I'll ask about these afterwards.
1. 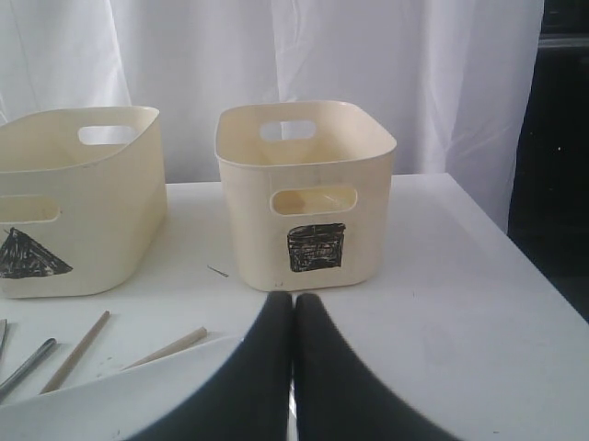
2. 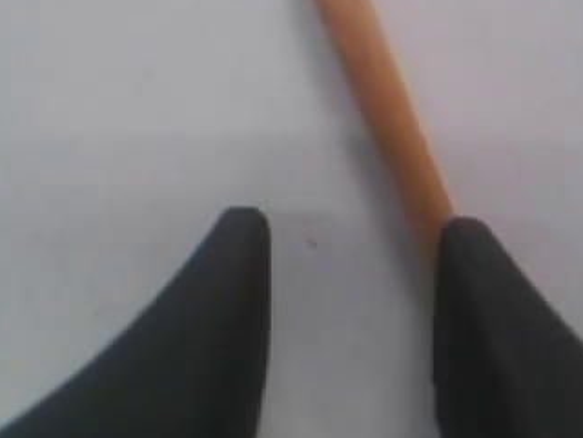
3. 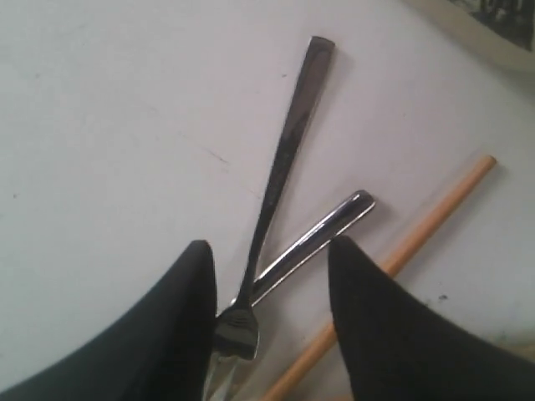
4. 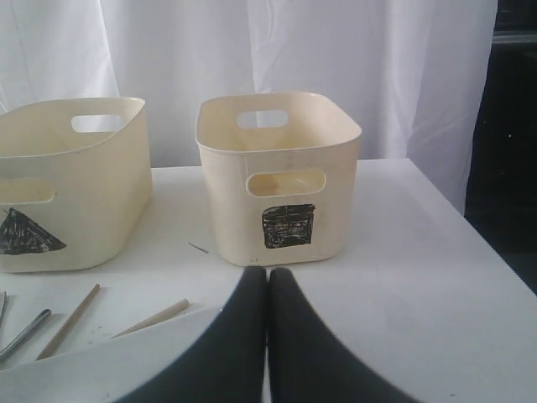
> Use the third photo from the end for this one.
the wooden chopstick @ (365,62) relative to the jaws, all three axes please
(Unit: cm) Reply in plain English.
Approximately 0.2 cm to the right, 3.1 cm up and 1.9 cm forward.
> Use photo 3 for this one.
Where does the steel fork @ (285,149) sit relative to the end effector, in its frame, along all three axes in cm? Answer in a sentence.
Go 0.9 cm to the right, 2.7 cm up and 5.7 cm forward.
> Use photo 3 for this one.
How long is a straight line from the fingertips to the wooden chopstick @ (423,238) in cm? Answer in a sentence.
The wooden chopstick @ (423,238) is 8.5 cm away.
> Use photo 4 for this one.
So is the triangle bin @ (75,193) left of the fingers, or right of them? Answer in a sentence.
The answer is left.
